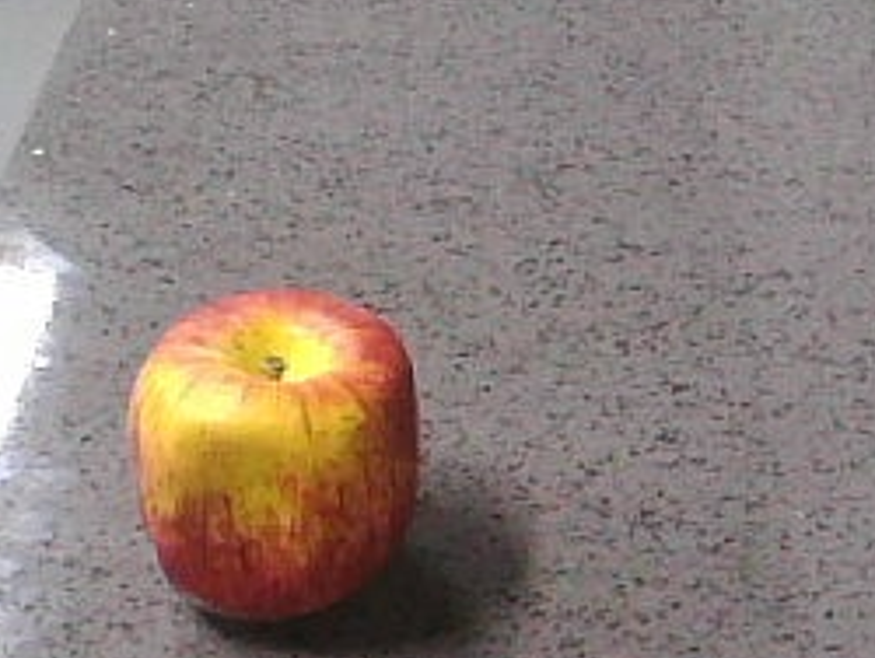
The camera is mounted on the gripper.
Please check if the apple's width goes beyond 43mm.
yes
